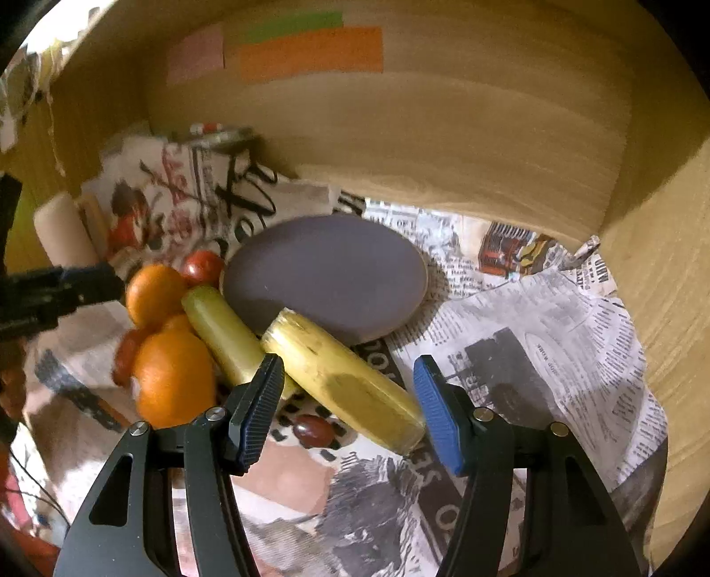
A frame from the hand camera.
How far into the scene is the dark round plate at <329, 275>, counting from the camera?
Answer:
Around 26.6 cm.
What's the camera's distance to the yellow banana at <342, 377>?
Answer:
Around 14.2 cm.
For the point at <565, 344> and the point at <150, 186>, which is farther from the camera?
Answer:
The point at <150, 186>.
